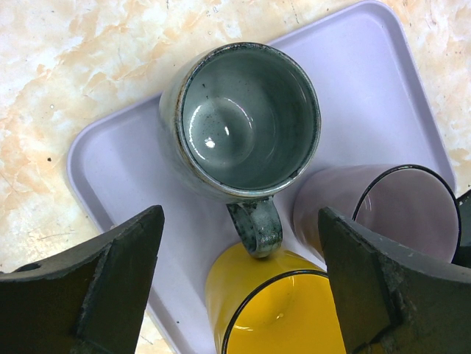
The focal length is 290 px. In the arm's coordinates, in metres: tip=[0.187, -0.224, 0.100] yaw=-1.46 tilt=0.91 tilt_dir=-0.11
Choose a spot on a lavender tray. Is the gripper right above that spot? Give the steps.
Lavender tray: pixel (368, 89)
Going straight down, the gripper lands at: (214, 202)
Offset right in the image ≈ 0.145 m
Offset up in the image ≈ 0.101 m
Image right, in the arm's axes = (cos(yaw), sin(yaw)) = (cos(-1.46), sin(-1.46)) = (0.111, -0.994)
Image up, in the arm's axes = (-sin(yaw), cos(yaw)) = (0.994, 0.111)
Move = offset right × image right + offset up × image up = 0.145 × (0.111, -0.994) + 0.101 × (0.994, 0.111) = (0.116, -0.133) m
Target = tip + move = (0.187, -0.224) + (0.116, -0.133) = (0.303, -0.357) m
Length of the move = √(0.116² + (-0.133)²) = 0.176 m
Lined up (within 0.02 m)? 0.176 ≥ 0.02, so no
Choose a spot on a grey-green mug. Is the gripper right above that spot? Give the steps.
Grey-green mug: pixel (247, 118)
Going straight down, the gripper lands at: (214, 202)
Offset right in the image ≈ 0.024 m
Offset up in the image ≈ 0.065 m
Image right, in the arm's axes = (cos(yaw), sin(yaw)) = (cos(-1.46), sin(-1.46)) = (0.111, -0.994)
Image up, in the arm's axes = (-sin(yaw), cos(yaw)) = (0.994, 0.111)
Move = offset right × image right + offset up × image up = 0.024 × (0.111, -0.994) + 0.065 × (0.994, 0.111) = (0.067, -0.017) m
Target = tip + move = (0.187, -0.224) + (0.067, -0.017) = (0.254, -0.241) m
Length of the move = √(0.067² + (-0.017)²) = 0.069 m
Lined up (within 0.02 m)? 0.069 ≥ 0.02, so no
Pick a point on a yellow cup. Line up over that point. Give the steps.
Yellow cup: pixel (272, 310)
Going straight down, the gripper lands at: (214, 202)
Offset right in the image ≈ 0.047 m
Offset up in the image ≈ -0.091 m
Image right, in the arm's axes = (cos(yaw), sin(yaw)) = (cos(-1.46), sin(-1.46)) = (0.111, -0.994)
Image up, in the arm's axes = (-sin(yaw), cos(yaw)) = (0.994, 0.111)
Move = offset right × image right + offset up × image up = 0.047 × (0.111, -0.994) + (-0.091) × (0.994, 0.111) = (-0.085, -0.057) m
Target = tip + move = (0.187, -0.224) + (-0.085, -0.057) = (0.102, -0.281) m
Length of the move = √((-0.085)² + (-0.057)²) = 0.102 m
Already lined up (within 0.02 m)? 0.102 ≥ 0.02, so no
